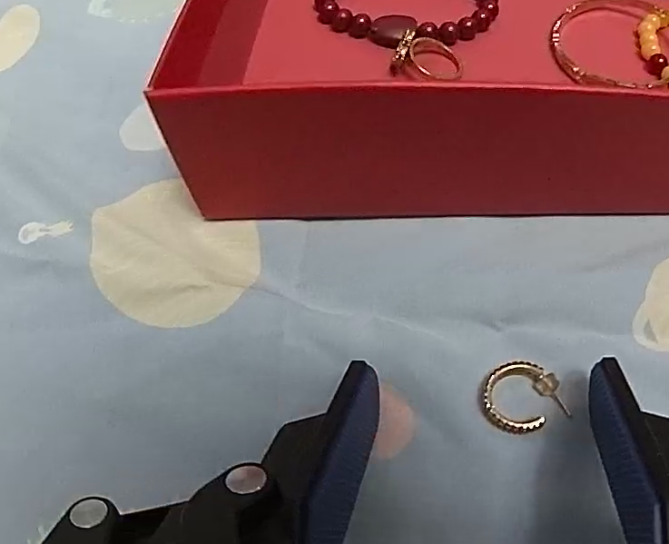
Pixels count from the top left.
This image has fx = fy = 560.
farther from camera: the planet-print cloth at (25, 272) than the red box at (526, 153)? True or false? true
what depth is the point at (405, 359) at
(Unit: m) ~0.132 m
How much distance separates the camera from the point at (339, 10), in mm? ~187 mm
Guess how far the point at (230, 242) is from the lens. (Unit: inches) ~6.0 in
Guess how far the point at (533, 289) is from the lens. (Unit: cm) ~13.6 cm
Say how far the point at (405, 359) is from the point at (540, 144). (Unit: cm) ~6.0 cm
